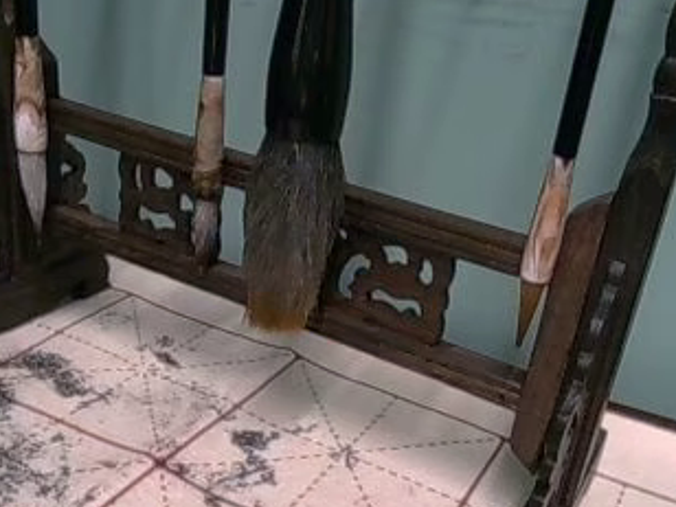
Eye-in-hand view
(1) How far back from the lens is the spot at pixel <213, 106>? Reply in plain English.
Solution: Relative to the camera, the spot at pixel <213, 106> sits at a depth of 294 millimeters.
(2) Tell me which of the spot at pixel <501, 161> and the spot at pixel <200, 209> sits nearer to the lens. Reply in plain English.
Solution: Of the two, the spot at pixel <501, 161> and the spot at pixel <200, 209>, the one nearest the camera is the spot at pixel <200, 209>.
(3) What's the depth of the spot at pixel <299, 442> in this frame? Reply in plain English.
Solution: The range from the camera to the spot at pixel <299, 442> is 333 millimeters.
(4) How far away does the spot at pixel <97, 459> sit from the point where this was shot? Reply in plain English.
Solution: From the lens, the spot at pixel <97, 459> is about 310 millimeters away.
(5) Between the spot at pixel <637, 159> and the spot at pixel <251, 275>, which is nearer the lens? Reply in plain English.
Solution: Depth-wise, of the spot at pixel <251, 275> and the spot at pixel <637, 159>, the nearer is the spot at pixel <637, 159>.
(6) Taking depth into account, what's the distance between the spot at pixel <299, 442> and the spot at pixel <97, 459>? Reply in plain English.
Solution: Measured point to point, the spot at pixel <299, 442> and the spot at pixel <97, 459> are 76 millimeters apart.
